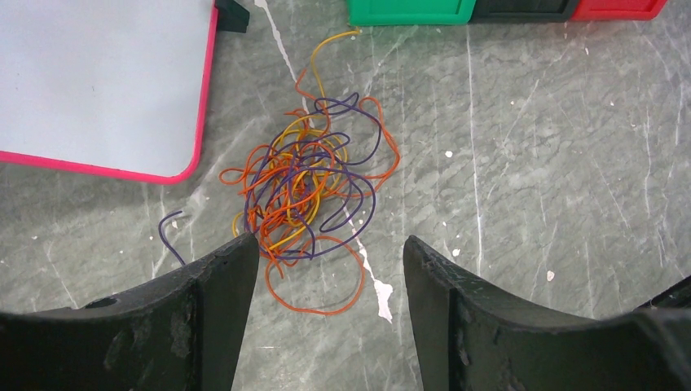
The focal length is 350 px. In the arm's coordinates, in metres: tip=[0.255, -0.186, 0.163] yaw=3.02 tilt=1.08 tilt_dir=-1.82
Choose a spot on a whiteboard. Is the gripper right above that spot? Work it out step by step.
Whiteboard: at (107, 60)
Going straight down, the gripper lands at: (295, 250)
Offset right in the picture ≈ -0.132 m
Offset up in the picture ≈ 0.116 m
Picture right, in the arm's axes = (cos(yaw), sin(yaw)) = (cos(3.02), sin(3.02)) = (-0.993, 0.121)
Picture up, in the arm's axes = (-sin(yaw), cos(yaw)) = (-0.121, -0.993)
Move = offset right × picture right + offset up × picture up = -0.132 × (-0.993, 0.121) + 0.116 × (-0.121, -0.993) = (0.117, -0.131) m
Goal = tip + move = (0.255, -0.186) + (0.117, -0.131) = (0.372, -0.317) m
Length of the move = √(0.117² + (-0.131)²) = 0.176 m
Lined up (within 0.02 m)? 0.176 ≥ 0.02, so no
